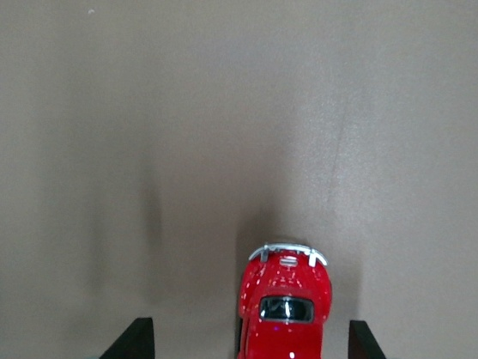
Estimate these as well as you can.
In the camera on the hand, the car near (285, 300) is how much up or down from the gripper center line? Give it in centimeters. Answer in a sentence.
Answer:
According to the wrist camera, the car sits relative to the claw's center line at 1.9 centimeters up.
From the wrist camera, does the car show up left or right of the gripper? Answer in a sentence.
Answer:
To reach the car, the hand has to go right.
